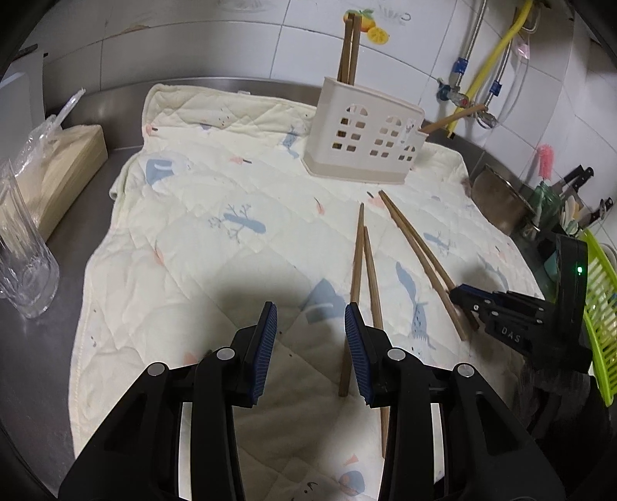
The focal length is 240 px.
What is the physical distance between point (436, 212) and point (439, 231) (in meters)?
0.061

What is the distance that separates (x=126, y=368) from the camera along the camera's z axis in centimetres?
11.2

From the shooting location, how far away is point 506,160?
49.3cm

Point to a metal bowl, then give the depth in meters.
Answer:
[497, 200], 0.390 meters

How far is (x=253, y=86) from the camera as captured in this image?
0.317m

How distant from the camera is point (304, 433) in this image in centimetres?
11.9

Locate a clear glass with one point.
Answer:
(27, 269)

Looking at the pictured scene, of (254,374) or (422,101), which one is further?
(422,101)

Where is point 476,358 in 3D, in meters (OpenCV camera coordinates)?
(0.171, 0.113, 0.182)

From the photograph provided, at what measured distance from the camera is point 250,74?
0.322 metres

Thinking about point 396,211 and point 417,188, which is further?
point 417,188

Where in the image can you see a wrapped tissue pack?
(65, 169)

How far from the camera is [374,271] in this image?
23.0 cm

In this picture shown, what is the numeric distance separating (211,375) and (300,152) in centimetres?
37.9

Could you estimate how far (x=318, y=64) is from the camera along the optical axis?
1.094ft

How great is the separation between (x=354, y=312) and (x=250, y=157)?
29.6 centimetres

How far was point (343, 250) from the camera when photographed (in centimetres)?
24.6

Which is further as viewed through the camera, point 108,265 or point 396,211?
point 396,211

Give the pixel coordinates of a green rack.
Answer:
(601, 308)

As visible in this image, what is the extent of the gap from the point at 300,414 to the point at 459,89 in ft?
2.058

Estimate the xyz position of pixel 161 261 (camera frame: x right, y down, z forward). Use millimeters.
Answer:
(-131, 11, 178)
